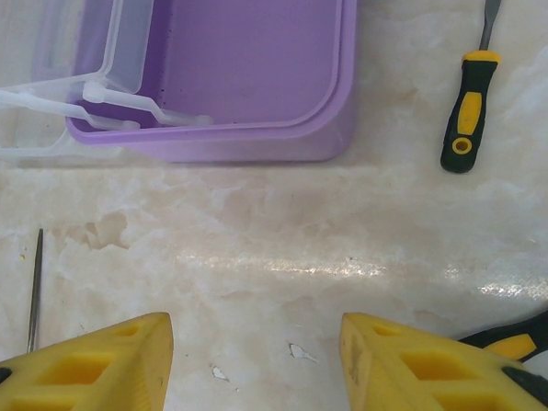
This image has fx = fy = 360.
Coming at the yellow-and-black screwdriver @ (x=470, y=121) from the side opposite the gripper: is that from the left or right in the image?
right

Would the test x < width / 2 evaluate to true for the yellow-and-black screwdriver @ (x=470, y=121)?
no

